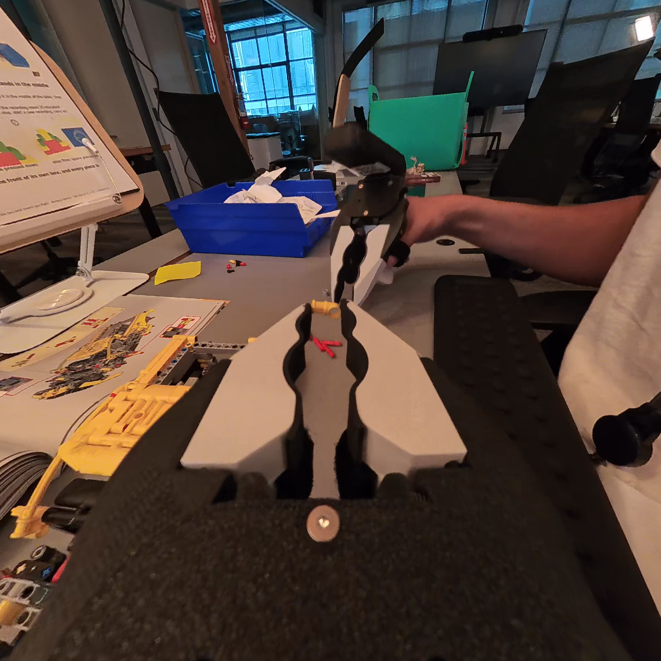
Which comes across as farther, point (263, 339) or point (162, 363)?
point (162, 363)

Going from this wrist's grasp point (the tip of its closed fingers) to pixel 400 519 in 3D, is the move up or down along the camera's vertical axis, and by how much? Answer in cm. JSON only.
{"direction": "down", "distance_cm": 4.9}

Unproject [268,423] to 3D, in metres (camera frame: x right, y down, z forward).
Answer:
(-0.016, 0.024, 0.072)

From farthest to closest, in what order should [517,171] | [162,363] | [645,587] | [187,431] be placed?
[517,171]
[162,363]
[645,587]
[187,431]

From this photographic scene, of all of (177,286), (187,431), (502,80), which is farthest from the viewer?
(502,80)

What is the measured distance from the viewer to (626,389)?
0.688ft

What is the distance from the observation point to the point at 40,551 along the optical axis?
0.515 ft

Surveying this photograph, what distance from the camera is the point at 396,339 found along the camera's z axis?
105 mm

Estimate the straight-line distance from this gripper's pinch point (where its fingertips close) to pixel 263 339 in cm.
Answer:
5.8

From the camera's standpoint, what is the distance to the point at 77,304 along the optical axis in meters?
0.434

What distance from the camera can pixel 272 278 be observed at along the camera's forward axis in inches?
18.56

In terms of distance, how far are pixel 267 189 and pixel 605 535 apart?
0.717 metres

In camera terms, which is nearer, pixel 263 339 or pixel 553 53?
pixel 263 339

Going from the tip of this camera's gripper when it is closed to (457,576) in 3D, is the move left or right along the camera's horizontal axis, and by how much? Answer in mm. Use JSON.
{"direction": "right", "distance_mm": 20}

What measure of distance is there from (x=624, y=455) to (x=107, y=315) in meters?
0.573

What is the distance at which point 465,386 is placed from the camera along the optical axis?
9.29 inches

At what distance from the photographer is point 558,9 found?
14.962ft

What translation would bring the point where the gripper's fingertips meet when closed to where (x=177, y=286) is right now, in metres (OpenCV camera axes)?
(-0.262, -0.061, 0.323)

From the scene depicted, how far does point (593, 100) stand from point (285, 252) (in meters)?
1.044

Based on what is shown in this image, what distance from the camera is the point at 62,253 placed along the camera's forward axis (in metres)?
2.442

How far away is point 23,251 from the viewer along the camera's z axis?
8.797 feet

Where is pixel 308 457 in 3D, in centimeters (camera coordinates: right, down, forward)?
(-1.7, 9.9, 21.6)

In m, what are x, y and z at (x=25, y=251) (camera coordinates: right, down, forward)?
(-2.919, -0.752, 2.652)

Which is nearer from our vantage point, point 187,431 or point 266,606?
point 266,606

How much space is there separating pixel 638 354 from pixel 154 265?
0.695 meters

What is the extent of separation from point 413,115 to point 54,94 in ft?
3.806

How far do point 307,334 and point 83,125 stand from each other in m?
0.545
